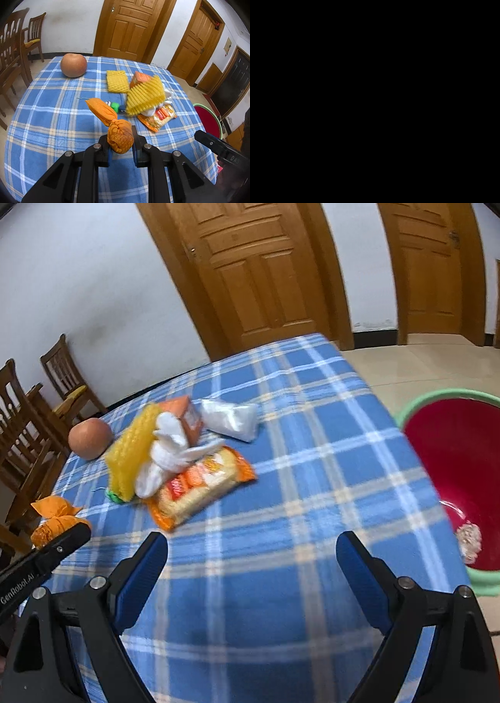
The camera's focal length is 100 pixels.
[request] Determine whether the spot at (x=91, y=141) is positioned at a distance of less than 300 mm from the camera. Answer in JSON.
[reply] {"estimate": true}
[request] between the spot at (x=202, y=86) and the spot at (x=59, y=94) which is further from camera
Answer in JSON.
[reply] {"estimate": "spot at (x=202, y=86)"}
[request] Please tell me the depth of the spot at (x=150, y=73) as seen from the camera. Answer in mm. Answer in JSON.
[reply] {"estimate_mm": 354}
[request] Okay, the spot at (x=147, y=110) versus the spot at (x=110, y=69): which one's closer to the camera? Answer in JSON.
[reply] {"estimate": "spot at (x=147, y=110)"}
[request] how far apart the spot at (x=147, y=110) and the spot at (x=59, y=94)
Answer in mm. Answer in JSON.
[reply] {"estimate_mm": 196}
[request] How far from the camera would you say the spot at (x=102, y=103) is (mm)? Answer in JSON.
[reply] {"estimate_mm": 107}
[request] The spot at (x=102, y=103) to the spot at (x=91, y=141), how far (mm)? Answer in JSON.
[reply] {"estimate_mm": 78}
